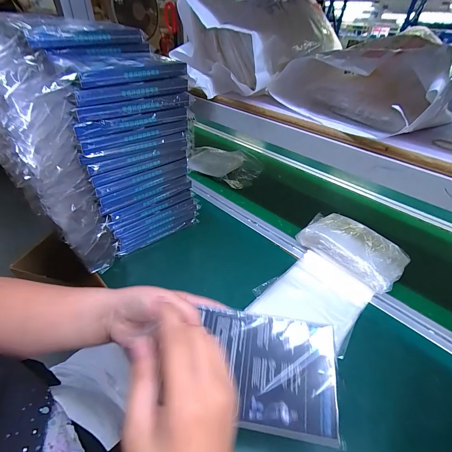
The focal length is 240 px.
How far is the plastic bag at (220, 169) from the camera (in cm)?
73.2
